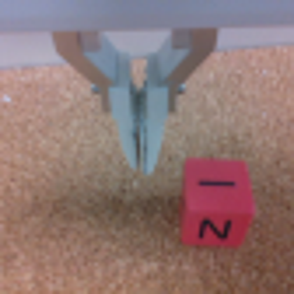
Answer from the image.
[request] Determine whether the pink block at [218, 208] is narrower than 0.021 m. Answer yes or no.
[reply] No
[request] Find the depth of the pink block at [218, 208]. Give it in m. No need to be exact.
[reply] 0.19 m
